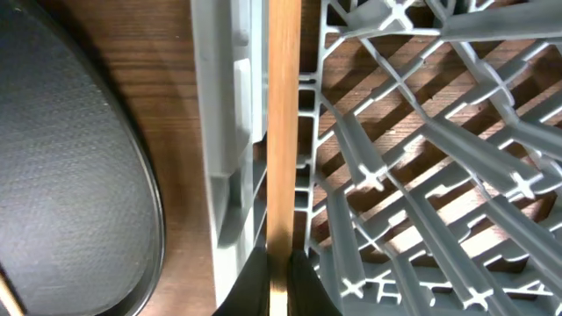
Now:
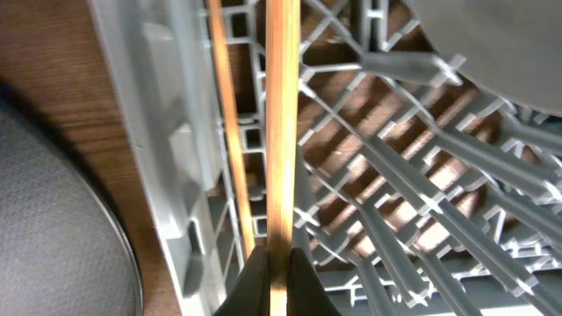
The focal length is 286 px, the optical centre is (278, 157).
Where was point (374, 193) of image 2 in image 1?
[423, 183]
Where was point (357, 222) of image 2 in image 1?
[402, 211]
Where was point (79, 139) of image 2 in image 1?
[126, 79]
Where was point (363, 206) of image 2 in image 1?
[410, 194]
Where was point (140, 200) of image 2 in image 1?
[175, 154]
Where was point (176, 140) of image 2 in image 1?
[237, 72]
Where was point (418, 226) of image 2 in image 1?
[469, 225]
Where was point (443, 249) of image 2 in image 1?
[492, 256]
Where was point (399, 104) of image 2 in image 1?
[472, 86]
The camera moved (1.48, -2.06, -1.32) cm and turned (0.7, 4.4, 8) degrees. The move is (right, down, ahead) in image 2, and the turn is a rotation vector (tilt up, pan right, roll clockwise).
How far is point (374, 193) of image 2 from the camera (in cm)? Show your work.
In image 1: (423, 183)
Lens distortion: small
Corrected for the turn = (423, 183) rotated by (-0.7, -4.4, -8) degrees = (399, 167)
Shift in y = 167 − 193 = -26 px
Pixels from centre = 167 − 157 = 10 px
Depth = (focal length × move down − pixels from centre × move ahead) ÷ shift = (286 × (-2.06) − 10 × (-1.32)) ÷ (-26) = (-589.16 − (-13.2)) ÷ (-26) = -575.96 ÷ (-26) = 22.2 cm
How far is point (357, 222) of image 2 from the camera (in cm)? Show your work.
In image 1: (402, 211)
Lens distortion: small
Corrected for the turn = (402, 211) rotated by (-0.7, -4.4, -8) degrees = (383, 197)
Shift in x = 383 − 357 = 26 px
Pixels from centre = 383 − 278 = 105 px
Depth = (focal length × move right − pixels from centre × move ahead) ÷ shift = (286 × 1.48 − 105 × (-1.32)) ÷ 26 = (423.28 − (-138.6)) ÷ 26 = 561.88 ÷ 26 = 21.6 cm
